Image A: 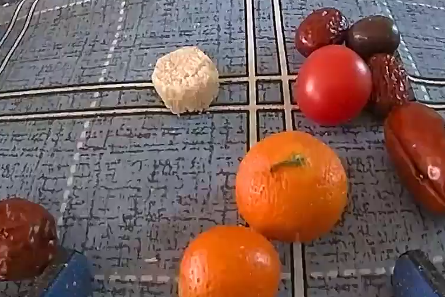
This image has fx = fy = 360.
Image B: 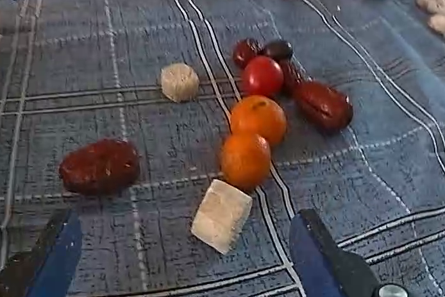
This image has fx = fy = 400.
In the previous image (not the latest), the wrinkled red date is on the left.
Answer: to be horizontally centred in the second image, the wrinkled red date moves right.
